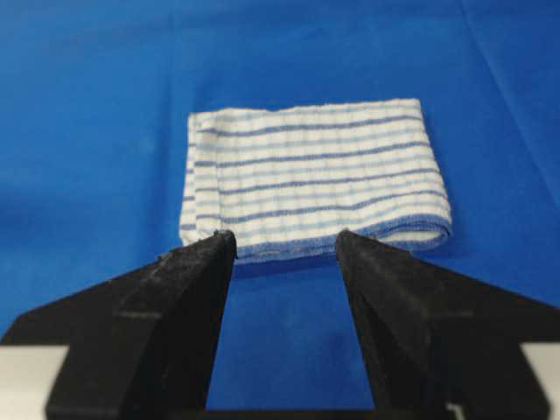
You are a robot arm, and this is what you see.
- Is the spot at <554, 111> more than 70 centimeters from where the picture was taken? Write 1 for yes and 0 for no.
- 0
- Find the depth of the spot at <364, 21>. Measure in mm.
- I'd estimate 551 millimeters.
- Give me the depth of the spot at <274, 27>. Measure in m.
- Approximately 0.552 meters.
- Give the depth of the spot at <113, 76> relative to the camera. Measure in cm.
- Roughly 51.7 centimeters.
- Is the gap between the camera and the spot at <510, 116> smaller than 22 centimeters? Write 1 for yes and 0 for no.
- 0
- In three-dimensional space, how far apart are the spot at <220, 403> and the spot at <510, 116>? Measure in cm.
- It comes to 31.8 centimeters.
